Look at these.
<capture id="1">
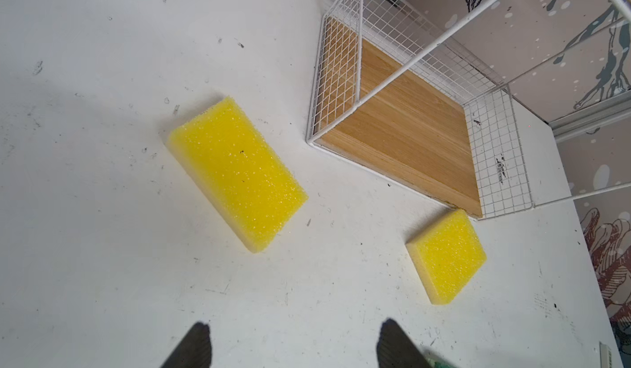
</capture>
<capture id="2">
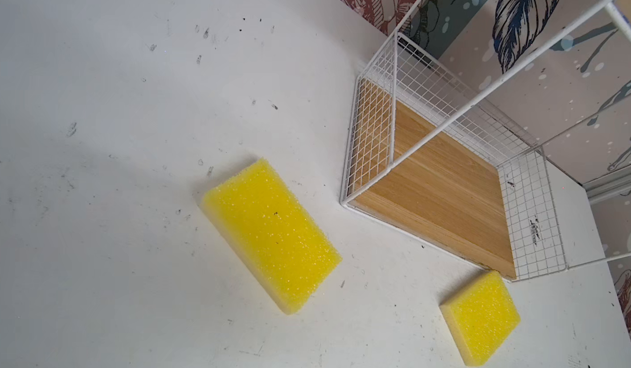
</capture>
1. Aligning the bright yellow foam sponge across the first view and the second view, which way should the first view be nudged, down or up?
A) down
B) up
A)
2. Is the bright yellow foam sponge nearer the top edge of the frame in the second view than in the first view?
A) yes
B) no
B)
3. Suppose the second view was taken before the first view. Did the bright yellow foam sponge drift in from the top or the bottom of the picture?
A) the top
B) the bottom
B)
